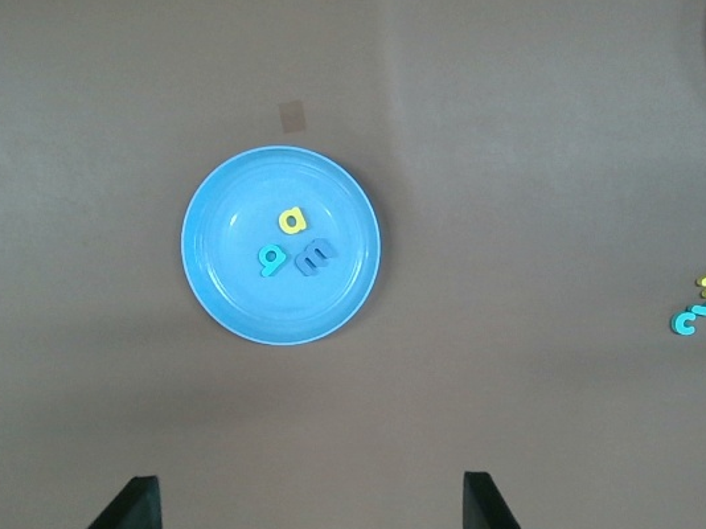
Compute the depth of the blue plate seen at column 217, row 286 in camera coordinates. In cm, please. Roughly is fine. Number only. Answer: 53
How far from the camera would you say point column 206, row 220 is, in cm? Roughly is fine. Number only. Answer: 52
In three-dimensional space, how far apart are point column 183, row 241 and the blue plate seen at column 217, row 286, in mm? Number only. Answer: 58
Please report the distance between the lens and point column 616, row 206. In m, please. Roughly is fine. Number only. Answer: 0.53
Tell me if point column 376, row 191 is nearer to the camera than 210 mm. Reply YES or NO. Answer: NO.
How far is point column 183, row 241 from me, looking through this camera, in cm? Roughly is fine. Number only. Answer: 51
